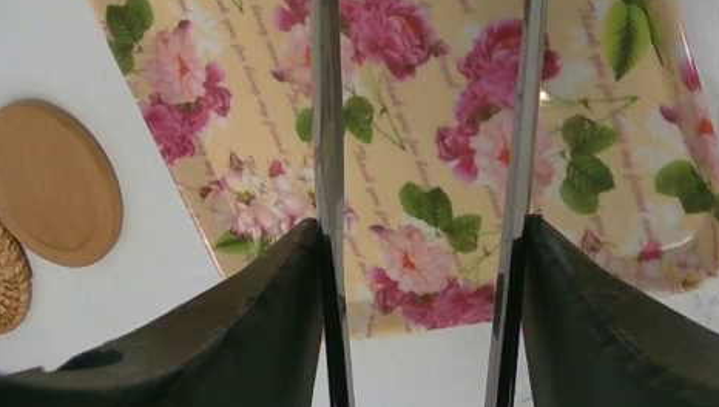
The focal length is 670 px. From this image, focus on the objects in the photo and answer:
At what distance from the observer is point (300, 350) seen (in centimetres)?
11.4

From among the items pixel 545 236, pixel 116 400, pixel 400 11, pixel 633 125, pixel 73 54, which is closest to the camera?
pixel 116 400

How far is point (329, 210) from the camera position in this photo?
28.3 centimetres

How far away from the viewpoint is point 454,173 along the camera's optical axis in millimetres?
253

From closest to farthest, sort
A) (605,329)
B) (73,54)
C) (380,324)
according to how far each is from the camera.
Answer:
(605,329)
(380,324)
(73,54)

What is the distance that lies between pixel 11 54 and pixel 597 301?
328 mm

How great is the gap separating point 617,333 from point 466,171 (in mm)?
172

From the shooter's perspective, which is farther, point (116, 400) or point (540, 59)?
point (540, 59)

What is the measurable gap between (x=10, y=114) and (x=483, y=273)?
9.79 inches

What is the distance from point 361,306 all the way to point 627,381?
23.5cm

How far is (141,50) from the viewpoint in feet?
0.95

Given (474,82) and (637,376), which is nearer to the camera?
(637,376)

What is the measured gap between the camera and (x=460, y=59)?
0.763 ft

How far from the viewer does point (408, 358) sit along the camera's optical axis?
0.995 feet

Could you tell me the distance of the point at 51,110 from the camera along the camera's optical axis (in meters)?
0.34

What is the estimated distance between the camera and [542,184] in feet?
0.78

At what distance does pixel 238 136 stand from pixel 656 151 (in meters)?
0.17

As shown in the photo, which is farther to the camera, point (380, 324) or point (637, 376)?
point (380, 324)

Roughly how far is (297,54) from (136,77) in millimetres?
76

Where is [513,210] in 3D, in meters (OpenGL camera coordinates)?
(0.057, -0.003, -0.244)

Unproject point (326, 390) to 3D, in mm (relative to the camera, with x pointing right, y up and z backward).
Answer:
(-15, -91, -336)

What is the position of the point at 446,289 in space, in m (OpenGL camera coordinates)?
(0.037, -0.035, -0.277)

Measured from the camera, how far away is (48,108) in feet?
1.10
